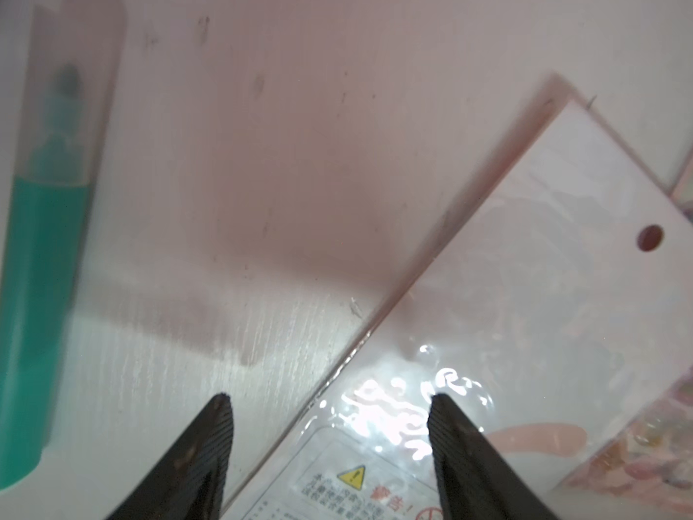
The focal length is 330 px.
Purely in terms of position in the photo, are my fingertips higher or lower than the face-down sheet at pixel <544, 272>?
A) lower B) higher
A
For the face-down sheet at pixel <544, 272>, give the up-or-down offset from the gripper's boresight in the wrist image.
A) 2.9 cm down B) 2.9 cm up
B
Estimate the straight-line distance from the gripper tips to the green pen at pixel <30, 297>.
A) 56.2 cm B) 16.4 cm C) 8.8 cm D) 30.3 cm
C
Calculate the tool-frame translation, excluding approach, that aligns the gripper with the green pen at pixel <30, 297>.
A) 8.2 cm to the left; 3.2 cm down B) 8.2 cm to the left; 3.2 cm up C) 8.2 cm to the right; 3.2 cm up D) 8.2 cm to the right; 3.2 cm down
B
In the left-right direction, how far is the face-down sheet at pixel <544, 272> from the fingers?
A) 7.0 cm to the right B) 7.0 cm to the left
A
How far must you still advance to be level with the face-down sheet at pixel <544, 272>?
2.7 cm.
